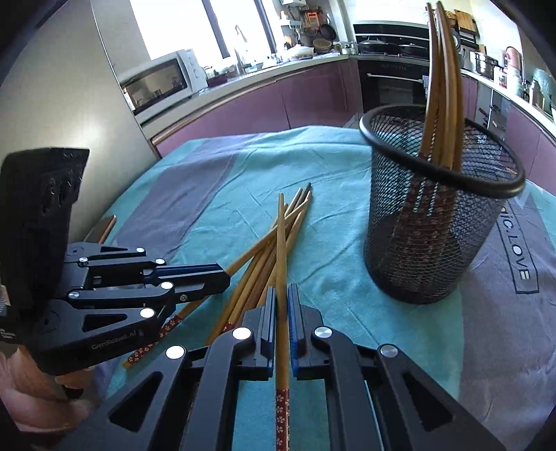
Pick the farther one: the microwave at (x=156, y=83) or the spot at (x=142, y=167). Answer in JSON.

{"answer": "microwave at (x=156, y=83)"}

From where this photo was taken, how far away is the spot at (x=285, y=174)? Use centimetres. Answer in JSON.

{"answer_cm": 22.2}

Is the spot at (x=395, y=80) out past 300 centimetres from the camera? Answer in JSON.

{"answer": false}

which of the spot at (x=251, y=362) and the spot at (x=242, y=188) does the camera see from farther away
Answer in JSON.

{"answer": "spot at (x=242, y=188)"}

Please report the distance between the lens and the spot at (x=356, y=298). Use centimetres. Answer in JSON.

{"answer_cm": 12.1}

